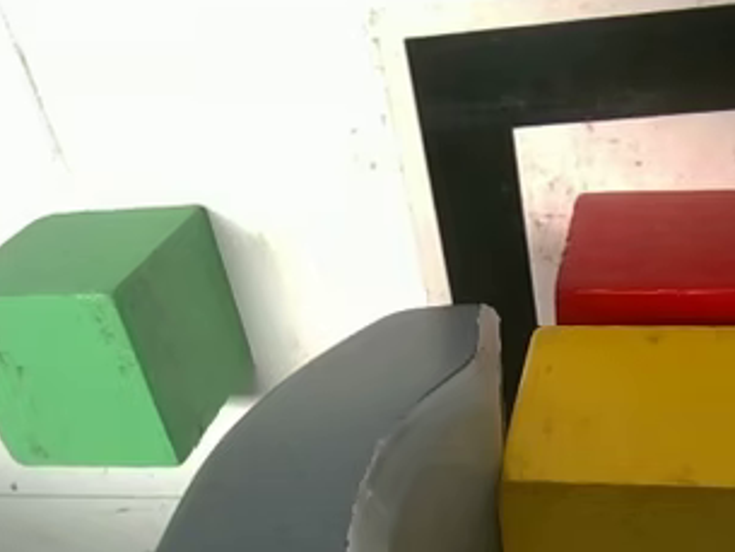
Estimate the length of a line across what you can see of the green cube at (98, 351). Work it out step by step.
Real size ≈ 5.7 cm
Opposite edges: (57, 216), (134, 465)
Apparent size = √((134 - 57)² + (465 - 216)²) = 261 px
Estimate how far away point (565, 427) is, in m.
0.125
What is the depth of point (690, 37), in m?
0.164
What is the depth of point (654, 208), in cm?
17.5
